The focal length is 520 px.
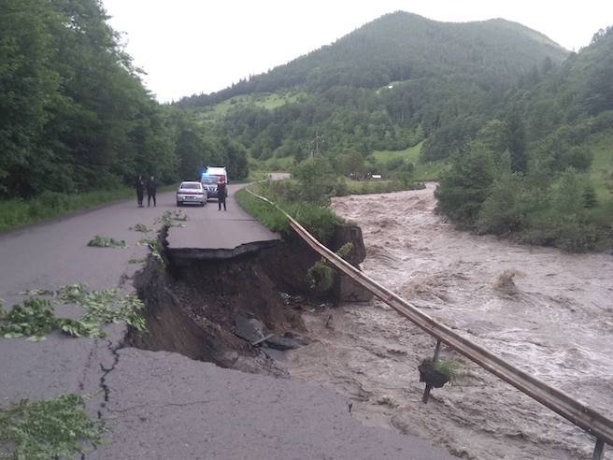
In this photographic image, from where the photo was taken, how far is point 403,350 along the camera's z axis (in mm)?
10462

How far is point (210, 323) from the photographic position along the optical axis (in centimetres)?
890

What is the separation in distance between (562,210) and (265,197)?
16.6 meters

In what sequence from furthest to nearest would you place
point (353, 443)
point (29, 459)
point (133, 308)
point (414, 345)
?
point (414, 345), point (133, 308), point (353, 443), point (29, 459)

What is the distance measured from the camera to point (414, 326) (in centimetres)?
1180

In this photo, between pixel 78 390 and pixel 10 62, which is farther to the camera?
pixel 10 62

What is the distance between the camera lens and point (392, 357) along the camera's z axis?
9986 millimetres

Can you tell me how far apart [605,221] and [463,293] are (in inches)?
561

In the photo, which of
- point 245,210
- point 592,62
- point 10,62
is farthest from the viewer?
point 592,62

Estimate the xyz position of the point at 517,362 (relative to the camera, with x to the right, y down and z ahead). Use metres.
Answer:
(4.29, 2.69, 10.62)

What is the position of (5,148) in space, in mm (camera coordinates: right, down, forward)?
(-9764, -2648, 16989)

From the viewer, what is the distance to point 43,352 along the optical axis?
5.26 metres

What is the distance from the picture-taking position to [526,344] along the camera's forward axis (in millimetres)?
11997

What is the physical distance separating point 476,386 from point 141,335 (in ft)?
18.2

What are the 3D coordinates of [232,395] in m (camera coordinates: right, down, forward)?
(-0.66, 1.47, 4.65)

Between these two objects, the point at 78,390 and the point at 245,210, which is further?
the point at 245,210

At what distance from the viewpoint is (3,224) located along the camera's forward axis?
15.1 m

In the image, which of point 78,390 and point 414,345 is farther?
point 414,345

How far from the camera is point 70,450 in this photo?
3.43 m

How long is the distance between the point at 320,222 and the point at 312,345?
19.6 feet

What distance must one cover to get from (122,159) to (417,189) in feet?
129

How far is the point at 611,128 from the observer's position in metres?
51.6

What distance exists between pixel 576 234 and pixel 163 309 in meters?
23.7
